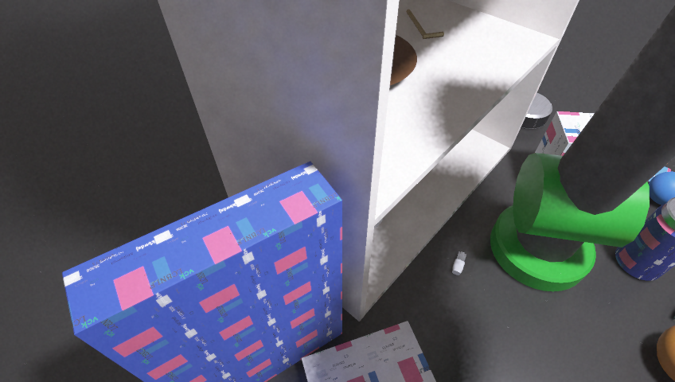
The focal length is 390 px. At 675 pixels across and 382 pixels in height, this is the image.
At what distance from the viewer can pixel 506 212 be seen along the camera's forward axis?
0.61m

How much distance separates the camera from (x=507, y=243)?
57.3cm

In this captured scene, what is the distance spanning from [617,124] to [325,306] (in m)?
0.34

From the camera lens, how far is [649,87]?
1.076 feet

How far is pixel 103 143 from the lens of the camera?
766mm

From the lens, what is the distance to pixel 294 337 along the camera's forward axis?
44.1 cm

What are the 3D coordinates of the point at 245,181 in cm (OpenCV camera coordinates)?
(-12.0, -1.3, 51.5)

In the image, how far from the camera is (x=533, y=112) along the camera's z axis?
75.9 centimetres

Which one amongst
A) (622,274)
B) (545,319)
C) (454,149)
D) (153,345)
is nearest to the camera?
(153,345)

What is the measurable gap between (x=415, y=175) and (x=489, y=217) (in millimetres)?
302

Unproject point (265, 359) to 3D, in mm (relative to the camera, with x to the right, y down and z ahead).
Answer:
(-80, 187, 438)

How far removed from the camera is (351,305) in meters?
0.52

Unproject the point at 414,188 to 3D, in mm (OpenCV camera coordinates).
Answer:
(131, -5, 673)

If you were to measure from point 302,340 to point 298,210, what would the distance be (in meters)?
0.23

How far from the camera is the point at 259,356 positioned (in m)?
0.42

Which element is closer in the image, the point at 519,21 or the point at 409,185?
the point at 409,185

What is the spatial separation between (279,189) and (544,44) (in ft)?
1.53

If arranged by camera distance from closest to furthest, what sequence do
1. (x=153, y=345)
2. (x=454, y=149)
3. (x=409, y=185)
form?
(x=153, y=345) → (x=409, y=185) → (x=454, y=149)

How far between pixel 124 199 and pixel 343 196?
0.49 meters

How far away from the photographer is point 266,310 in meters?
0.36

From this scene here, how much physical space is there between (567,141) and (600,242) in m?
0.16

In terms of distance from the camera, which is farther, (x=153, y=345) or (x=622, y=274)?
(x=622, y=274)
